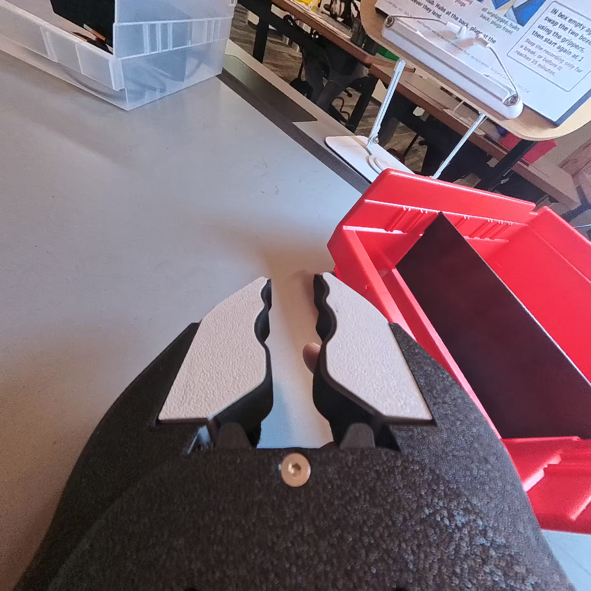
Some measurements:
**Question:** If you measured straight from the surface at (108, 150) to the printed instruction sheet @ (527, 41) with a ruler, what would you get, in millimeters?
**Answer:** 474 millimeters

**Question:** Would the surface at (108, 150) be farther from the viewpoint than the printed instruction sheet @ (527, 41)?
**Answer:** no

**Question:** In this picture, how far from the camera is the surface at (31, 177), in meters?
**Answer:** 0.195 meters

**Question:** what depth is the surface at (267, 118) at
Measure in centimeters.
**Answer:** 41.8 centimeters

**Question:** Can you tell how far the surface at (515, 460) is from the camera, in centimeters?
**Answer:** 15.9 centimeters

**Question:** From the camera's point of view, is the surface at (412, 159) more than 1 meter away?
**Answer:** yes

